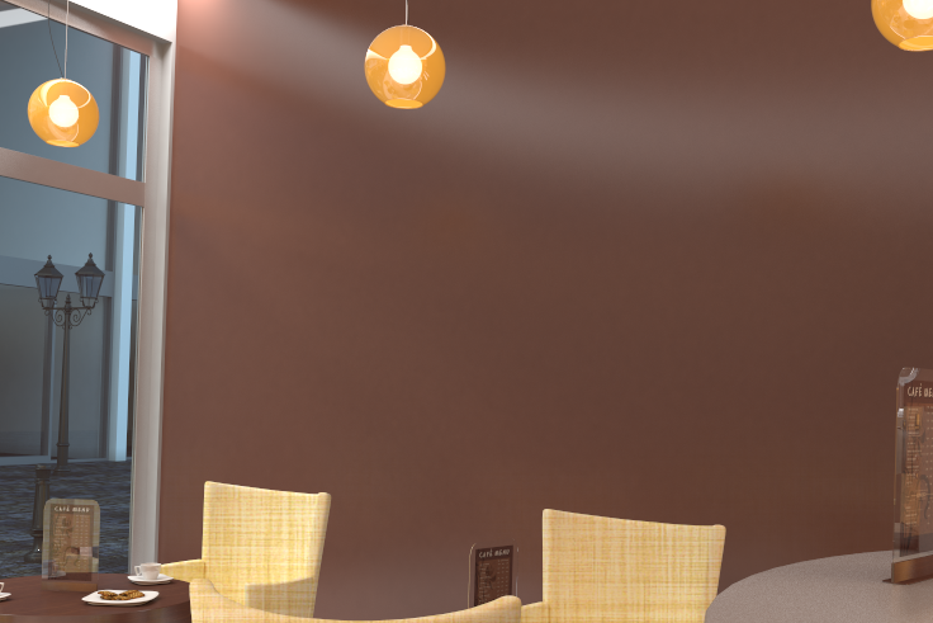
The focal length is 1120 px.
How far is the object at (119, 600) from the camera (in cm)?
394.5
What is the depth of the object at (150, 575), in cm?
434.1
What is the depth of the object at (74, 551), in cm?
410.7
